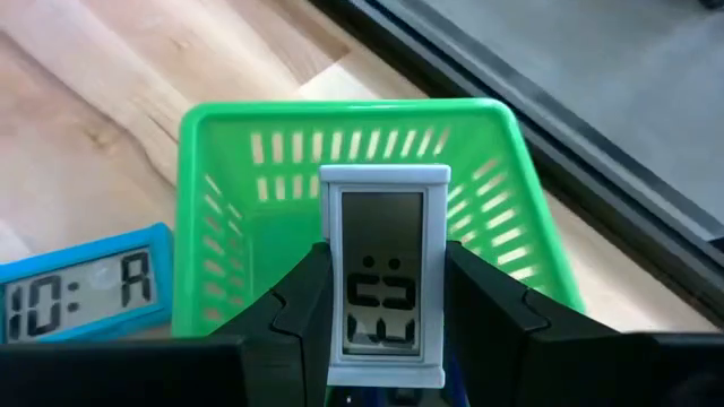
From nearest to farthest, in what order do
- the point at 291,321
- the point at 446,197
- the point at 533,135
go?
the point at 291,321 < the point at 446,197 < the point at 533,135

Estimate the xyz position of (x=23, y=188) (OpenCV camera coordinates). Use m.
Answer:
(-0.137, -0.005, 0.148)

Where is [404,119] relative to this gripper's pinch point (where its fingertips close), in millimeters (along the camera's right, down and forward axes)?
(5, -46, 17)

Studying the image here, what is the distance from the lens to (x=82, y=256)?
5.14 inches

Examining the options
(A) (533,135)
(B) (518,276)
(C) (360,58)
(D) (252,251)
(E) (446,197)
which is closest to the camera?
(E) (446,197)

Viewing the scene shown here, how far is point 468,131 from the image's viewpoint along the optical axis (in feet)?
0.44

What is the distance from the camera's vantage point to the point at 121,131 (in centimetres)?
16.5

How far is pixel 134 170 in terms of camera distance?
0.16 metres

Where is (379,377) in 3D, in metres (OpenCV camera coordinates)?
(0.006, 0.051, 0.105)

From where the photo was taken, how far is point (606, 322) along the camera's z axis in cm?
16.8

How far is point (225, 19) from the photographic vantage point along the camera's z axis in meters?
0.20

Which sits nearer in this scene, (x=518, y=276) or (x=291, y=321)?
(x=291, y=321)

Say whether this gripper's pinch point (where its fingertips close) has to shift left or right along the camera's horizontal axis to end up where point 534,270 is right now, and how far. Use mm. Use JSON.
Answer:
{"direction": "right", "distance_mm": 45}

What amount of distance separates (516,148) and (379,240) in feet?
0.20

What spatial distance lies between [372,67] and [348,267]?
0.447ft

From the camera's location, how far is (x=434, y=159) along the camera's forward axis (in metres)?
0.15

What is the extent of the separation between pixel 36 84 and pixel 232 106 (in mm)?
124

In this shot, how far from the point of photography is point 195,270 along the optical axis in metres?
0.10

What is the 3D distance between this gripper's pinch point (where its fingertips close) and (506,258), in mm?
45

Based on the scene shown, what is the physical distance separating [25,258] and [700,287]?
287 mm

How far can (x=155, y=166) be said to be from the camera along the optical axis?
0.16 meters

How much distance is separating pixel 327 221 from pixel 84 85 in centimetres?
15.1

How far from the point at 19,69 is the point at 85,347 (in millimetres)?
202

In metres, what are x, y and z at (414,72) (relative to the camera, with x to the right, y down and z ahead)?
(0.031, -0.071, 0.205)

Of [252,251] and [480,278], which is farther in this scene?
[252,251]

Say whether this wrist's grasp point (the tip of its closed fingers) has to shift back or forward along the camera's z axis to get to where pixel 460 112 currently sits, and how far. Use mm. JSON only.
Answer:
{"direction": "forward", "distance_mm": 18}

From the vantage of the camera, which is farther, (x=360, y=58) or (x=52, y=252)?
(x=360, y=58)
